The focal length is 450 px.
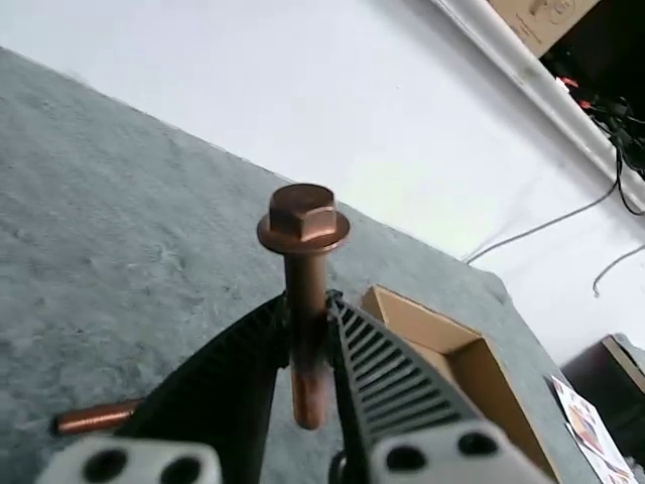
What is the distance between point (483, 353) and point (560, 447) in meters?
0.149

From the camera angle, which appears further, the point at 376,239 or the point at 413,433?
the point at 376,239

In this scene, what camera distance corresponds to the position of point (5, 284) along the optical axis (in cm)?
22.6

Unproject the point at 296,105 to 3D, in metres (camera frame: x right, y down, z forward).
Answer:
(-0.027, -0.148, 0.489)

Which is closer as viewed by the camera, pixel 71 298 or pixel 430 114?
pixel 71 298

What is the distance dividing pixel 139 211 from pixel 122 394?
0.493 ft

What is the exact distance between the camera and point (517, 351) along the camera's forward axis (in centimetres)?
62.1

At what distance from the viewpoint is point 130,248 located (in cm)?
29.8

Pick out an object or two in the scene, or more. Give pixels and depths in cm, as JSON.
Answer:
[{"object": "copper bolt", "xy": [303, 227], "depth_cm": 9.1}]

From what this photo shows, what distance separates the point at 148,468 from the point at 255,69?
432 millimetres

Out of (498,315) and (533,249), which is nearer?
(498,315)

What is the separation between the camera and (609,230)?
82.7 centimetres

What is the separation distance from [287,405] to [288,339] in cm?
19.0

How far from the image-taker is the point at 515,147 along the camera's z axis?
63.4cm

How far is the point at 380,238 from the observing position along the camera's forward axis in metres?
0.605

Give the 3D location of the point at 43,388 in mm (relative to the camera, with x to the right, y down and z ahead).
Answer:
(-123, 65, 202)

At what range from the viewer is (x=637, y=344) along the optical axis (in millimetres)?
1206

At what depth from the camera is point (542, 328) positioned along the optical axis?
1019 mm
